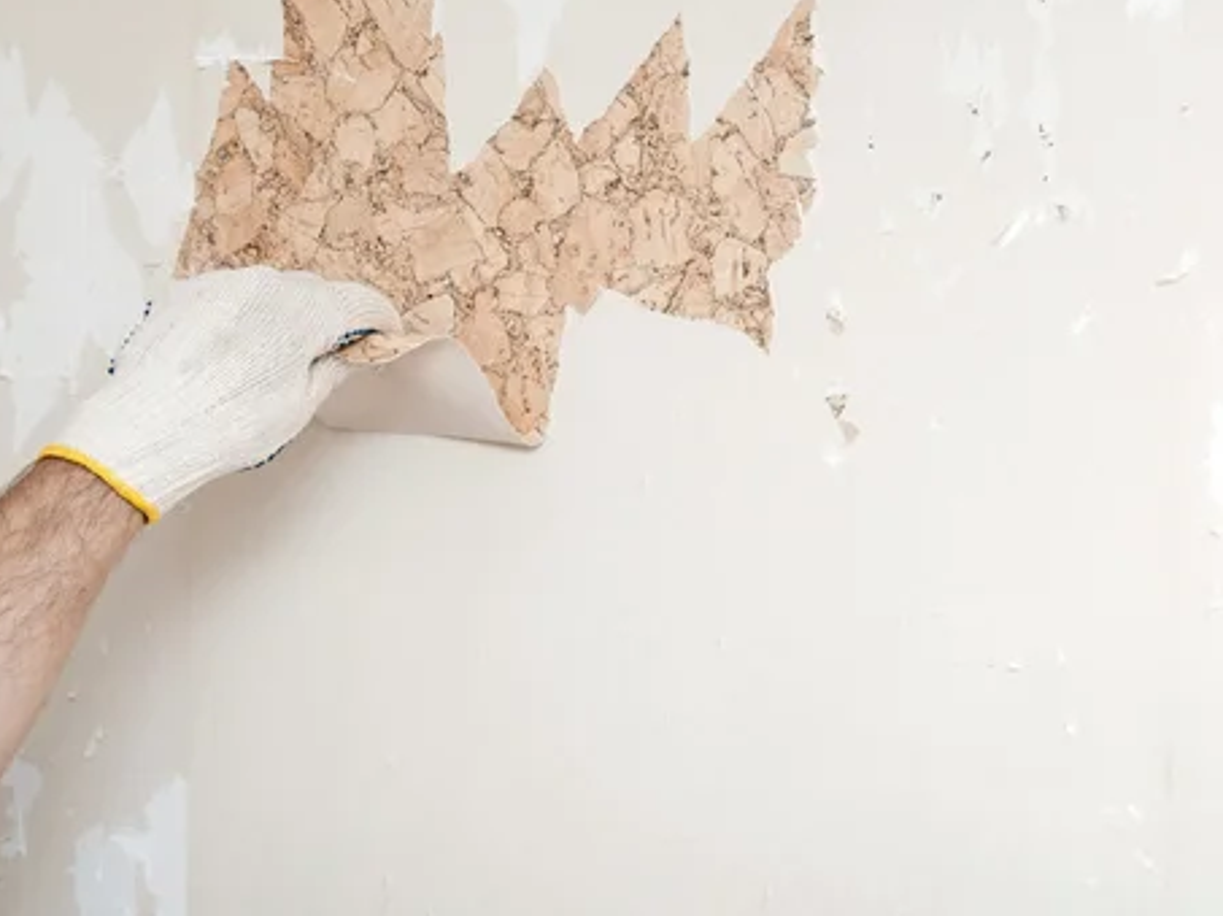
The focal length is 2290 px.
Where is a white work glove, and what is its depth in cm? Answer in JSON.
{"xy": [217, 379], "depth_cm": 112.5}
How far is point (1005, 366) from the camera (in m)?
1.103
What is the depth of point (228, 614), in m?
1.277
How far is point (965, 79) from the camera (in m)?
1.104
